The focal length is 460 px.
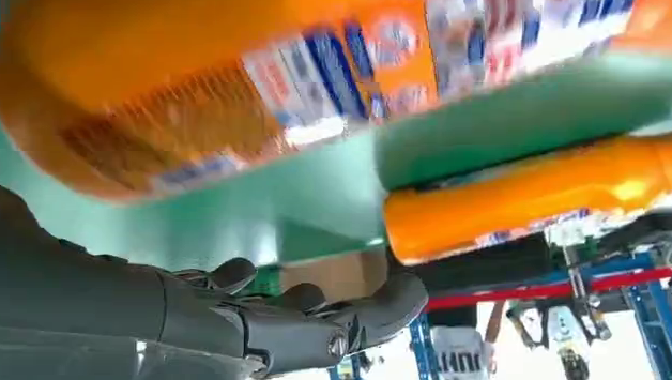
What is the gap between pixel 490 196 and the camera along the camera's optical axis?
0.415 metres

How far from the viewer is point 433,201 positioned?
431 millimetres

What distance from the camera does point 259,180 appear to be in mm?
378

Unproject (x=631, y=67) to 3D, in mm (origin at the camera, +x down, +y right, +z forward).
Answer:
(-75, 181, 291)

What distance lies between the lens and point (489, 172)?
42.9 centimetres

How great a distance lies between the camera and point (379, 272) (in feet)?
2.836

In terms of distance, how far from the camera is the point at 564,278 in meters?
2.186

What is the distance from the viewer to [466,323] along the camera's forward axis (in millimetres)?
2548

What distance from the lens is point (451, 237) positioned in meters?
0.425

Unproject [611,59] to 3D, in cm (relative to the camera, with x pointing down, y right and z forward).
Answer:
(-7.6, 15.9, 27.5)

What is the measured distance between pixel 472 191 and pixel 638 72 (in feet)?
0.523

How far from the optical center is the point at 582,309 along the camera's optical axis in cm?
348.5

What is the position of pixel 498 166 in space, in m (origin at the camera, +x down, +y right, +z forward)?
(-0.022, 0.149, 0.436)
